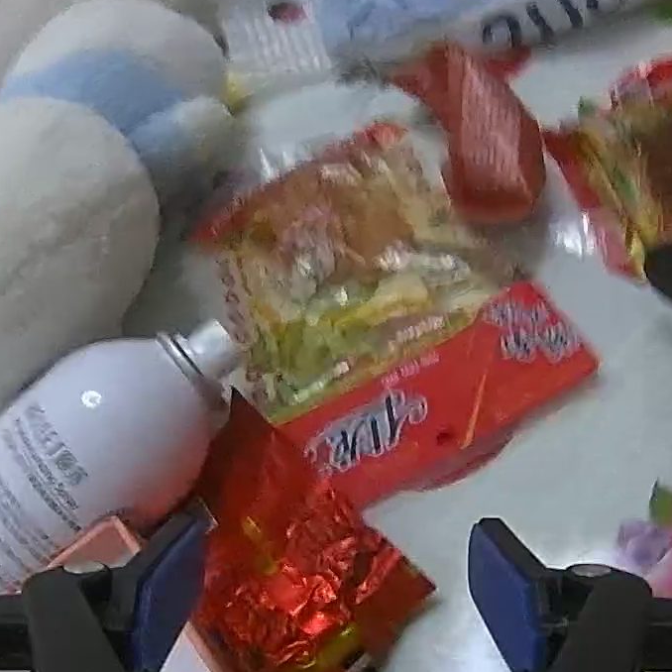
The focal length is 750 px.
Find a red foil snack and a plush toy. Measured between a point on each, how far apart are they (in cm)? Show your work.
Red foil snack: pixel (309, 596), depth ~ 18.5 cm
Plush toy: pixel (6, 251), depth ~ 21.6 cm
Difference in the image plane ~ 13.6 cm
Depth difference = 21.6 - 18.5 = 3.1 cm
Straight-line distance = sqrt(difference in the image plane**2 + depth difference**2) = sqrt(13.6**2 + 3.1**2) = 13.9 cm
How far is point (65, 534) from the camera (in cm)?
20.4
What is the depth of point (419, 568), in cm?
18.6
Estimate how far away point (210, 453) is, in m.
0.239
